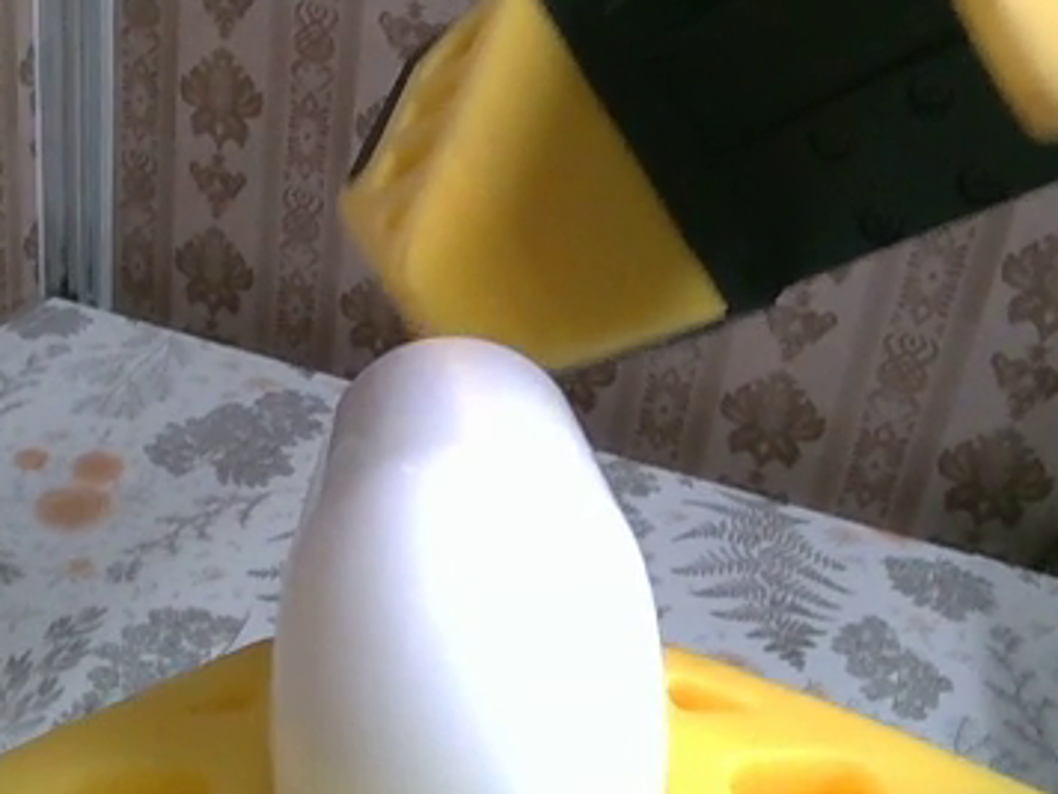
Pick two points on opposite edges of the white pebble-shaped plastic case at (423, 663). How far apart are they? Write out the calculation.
Actual size: about 2.2 cm
Edges: (274, 663), (661, 663)
Size in the image = 661 - 274 = 387 px
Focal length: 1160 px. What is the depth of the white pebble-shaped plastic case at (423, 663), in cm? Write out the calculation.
Depth = focal length * actual size / size in the image = 1160 * 2.2 / 387 = 6.6 cm
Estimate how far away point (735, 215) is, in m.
0.179
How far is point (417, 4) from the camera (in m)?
0.759
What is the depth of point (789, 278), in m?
0.181
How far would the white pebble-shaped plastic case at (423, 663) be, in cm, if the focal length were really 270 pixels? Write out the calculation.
Depth = focal length * actual size / size in the image = 270 * 2.2 / 387 = 1.5 cm
